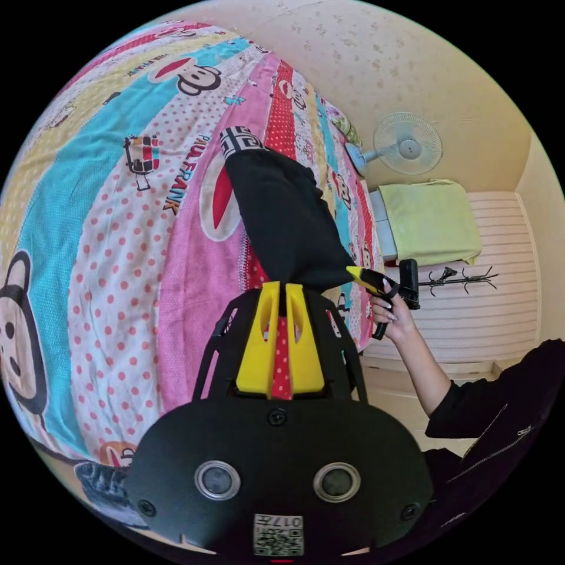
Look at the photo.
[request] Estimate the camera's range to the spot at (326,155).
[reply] 56.7 centimeters
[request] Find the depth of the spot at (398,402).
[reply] 111.6 centimeters
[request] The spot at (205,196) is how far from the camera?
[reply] 20.4 centimeters
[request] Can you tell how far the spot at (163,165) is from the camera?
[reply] 15.8 centimeters
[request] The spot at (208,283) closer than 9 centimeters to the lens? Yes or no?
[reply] No
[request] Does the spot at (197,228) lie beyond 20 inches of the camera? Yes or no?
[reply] No
